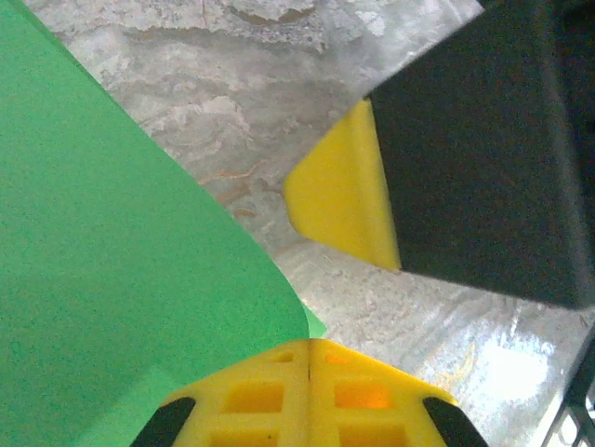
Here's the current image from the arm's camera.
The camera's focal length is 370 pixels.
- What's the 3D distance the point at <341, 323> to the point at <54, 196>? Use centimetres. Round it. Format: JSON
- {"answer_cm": 12}
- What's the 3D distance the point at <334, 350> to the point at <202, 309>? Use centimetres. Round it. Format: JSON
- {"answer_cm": 6}
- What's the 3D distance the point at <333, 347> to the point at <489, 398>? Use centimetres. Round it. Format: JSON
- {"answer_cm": 17}
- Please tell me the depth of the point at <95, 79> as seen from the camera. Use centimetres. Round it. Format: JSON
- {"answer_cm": 12}
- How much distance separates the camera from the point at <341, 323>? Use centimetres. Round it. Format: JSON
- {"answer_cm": 16}
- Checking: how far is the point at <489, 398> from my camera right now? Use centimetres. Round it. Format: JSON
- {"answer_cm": 20}
